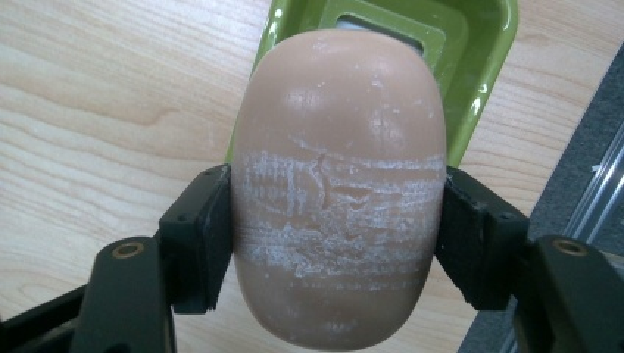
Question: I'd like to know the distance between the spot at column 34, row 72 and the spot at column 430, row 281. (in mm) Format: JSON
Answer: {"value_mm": 234}

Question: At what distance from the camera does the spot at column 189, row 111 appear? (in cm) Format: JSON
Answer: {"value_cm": 15.8}

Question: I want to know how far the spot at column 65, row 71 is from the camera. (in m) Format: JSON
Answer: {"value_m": 0.157}

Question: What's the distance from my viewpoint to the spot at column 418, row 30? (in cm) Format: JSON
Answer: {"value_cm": 14.7}

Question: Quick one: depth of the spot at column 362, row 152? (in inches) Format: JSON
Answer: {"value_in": 2.8}

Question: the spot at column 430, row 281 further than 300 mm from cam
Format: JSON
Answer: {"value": false}

